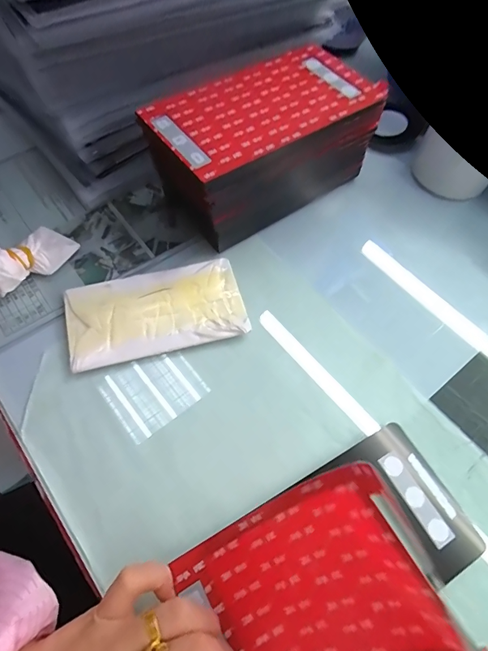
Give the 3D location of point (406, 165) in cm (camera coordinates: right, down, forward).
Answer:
(19.2, -18.9, 45.8)

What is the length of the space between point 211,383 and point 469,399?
0.712 feet

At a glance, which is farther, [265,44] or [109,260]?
[265,44]

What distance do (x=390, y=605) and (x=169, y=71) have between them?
0.441 meters

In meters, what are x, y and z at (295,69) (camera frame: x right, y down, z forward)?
(0.050, -0.246, 0.372)

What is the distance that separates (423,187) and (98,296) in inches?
15.21

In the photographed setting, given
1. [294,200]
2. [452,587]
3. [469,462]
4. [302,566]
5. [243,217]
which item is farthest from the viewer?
[294,200]

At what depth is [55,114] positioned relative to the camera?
33.1 centimetres

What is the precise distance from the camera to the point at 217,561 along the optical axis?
0.819 ft

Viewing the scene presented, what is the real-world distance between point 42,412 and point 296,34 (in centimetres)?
46.7

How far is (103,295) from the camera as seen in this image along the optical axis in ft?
1.116

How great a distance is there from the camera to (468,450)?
12.06 inches

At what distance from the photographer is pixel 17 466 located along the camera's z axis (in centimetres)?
60.8

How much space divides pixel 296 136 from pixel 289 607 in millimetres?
335

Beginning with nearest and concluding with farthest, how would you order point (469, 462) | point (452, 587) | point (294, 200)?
point (452, 587)
point (469, 462)
point (294, 200)

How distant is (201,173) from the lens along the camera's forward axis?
290 mm

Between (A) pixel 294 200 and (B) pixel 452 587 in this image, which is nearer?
(B) pixel 452 587

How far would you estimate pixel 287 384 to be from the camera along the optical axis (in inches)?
12.64

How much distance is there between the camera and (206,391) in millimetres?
320

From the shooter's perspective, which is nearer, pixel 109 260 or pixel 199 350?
pixel 199 350

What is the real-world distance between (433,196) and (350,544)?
408 millimetres

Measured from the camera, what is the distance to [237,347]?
13.06 inches

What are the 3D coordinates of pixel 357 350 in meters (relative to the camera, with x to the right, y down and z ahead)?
(0.102, 0.023, 0.349)
